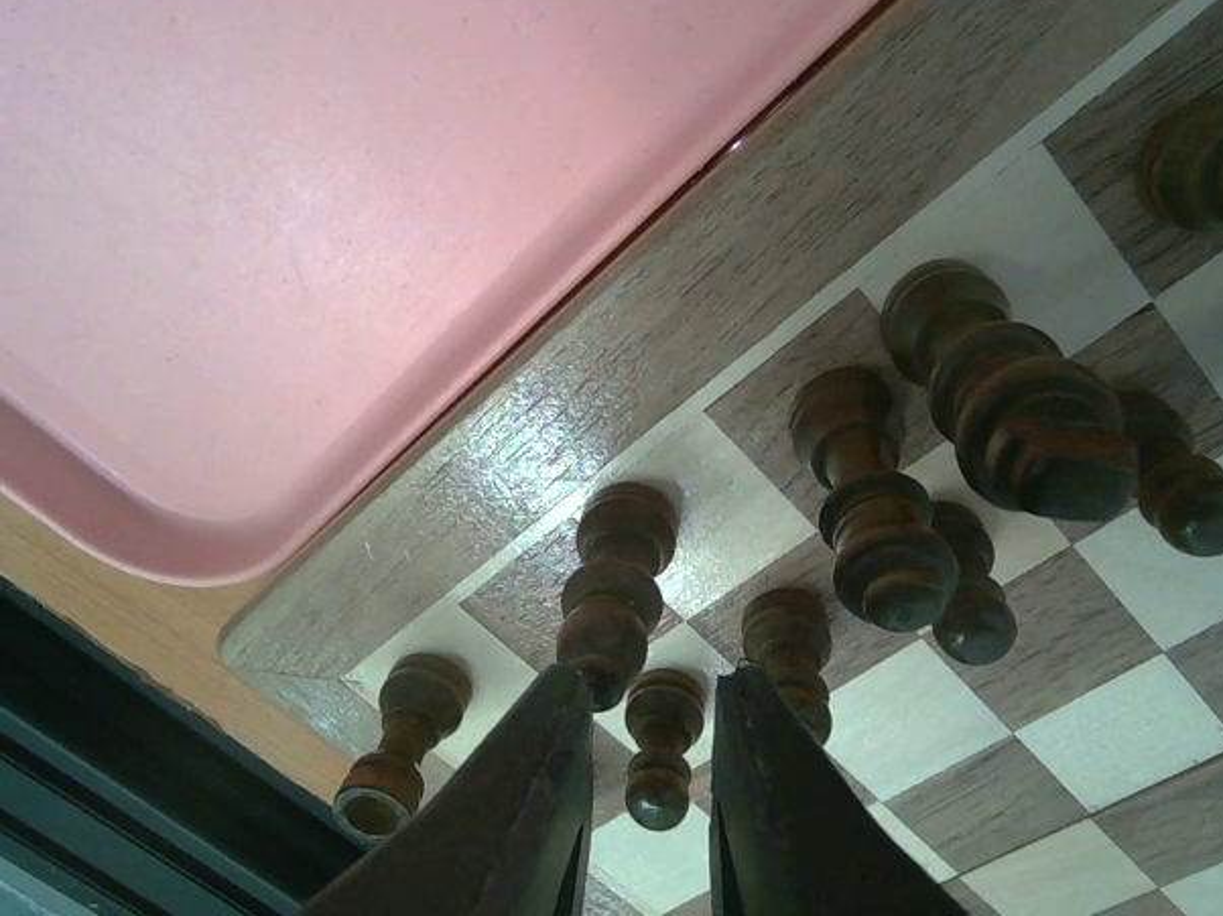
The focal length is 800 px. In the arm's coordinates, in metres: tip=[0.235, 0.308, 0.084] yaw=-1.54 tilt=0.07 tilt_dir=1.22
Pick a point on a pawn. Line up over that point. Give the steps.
Pawn: pixel (655, 764)
Going straight down, the gripper lands at: (671, 598)
Error right in the image ≈ -0.003 m
Error up in the image ≈ -0.039 m
Image right, in the arm's axes = (cos(yaw), sin(yaw)) = (cos(-1.54), sin(-1.54)) = (0.031, -1.000)
Image up, in the arm's axes = (-sin(yaw), cos(yaw)) = (1.000, 0.031)
Move = error right · image right + error up · image up = -0.003 · (0.031, -1.000) + (-0.039) · (1.000, 0.031) = (-0.039, 0.002) m
New position = tip + move = (0.235, 0.308) + (-0.039, 0.002) = (0.196, 0.310) m
Length of the move = √((-0.039)² + 0.002²) = 0.039 m
Already lined up (within 0.02 m)? 0.039 ≥ 0.02, so no
